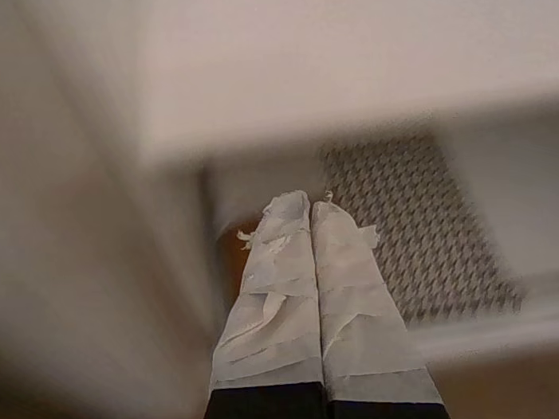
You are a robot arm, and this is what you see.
The distance between the lens and the spot at pixel [494, 83] is 50.5 centimetres.
The distance between the lens and the spot at pixel [304, 95] is 50.5 centimetres.
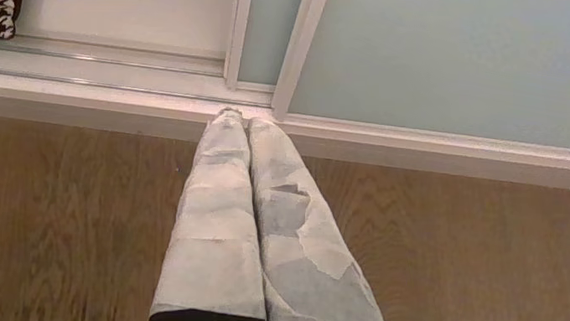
The distance between the lens and the spot at pixel [259, 63] is 68.8 centimetres.
The distance between the lens and the spot at pixel [450, 288] is 76.2 centimetres.
